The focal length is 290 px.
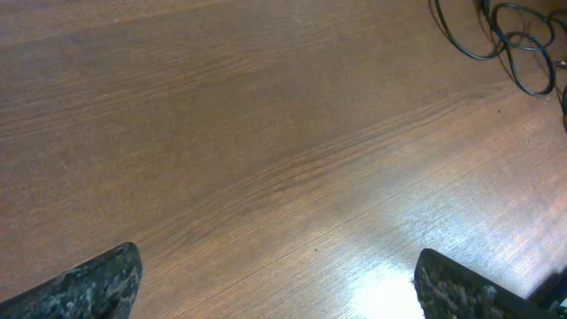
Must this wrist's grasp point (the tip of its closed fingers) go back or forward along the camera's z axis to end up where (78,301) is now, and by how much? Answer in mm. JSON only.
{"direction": "back", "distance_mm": 30}

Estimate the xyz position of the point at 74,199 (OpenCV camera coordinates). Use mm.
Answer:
(-214, 41, 292)

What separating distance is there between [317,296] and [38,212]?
1.018 feet

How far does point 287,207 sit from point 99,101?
0.247m

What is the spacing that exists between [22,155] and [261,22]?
1.054 feet

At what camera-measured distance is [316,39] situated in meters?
0.425

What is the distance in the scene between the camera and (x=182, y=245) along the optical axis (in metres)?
0.312

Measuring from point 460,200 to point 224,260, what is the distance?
1.187 ft

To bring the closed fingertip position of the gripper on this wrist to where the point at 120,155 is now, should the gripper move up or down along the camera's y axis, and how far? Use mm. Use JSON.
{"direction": "up", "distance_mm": 39}

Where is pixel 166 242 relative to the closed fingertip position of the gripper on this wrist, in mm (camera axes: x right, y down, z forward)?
(-125, 55, 213)

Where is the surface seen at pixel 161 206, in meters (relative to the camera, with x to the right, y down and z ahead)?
(-0.134, 0.051, 0.315)

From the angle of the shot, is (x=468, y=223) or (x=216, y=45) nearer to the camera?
(x=216, y=45)

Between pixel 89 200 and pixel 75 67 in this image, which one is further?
pixel 75 67

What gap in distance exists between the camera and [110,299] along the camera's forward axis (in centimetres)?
7.9

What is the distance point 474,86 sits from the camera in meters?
0.505

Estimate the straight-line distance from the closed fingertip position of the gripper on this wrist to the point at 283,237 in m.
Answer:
0.259

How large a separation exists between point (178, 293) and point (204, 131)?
18.1cm

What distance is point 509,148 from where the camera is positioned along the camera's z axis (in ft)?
1.633

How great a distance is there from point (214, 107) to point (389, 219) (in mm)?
276

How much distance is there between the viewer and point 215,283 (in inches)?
12.36

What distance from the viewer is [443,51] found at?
0.500m

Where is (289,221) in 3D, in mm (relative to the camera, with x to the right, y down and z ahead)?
(6, 76, 353)

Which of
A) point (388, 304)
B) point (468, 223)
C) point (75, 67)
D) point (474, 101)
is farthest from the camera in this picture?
point (474, 101)

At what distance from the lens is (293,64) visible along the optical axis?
404 millimetres

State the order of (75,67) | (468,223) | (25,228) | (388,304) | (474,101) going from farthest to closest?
(474,101) > (468,223) > (388,304) > (75,67) > (25,228)

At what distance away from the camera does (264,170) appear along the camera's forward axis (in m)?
0.358

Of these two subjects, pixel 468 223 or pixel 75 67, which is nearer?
pixel 75 67
